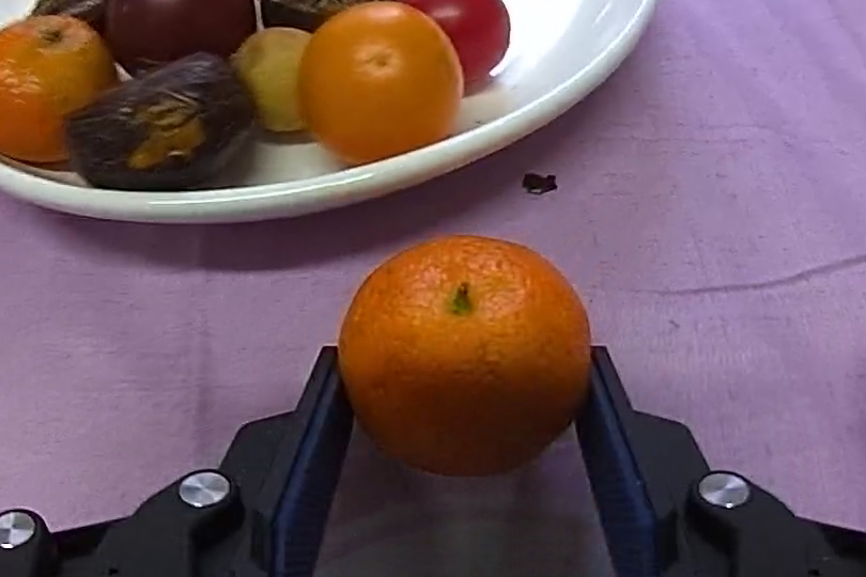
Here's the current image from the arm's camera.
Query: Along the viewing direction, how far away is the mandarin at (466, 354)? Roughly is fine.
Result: 0.10 metres.
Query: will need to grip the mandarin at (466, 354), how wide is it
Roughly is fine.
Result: 0.04 metres.
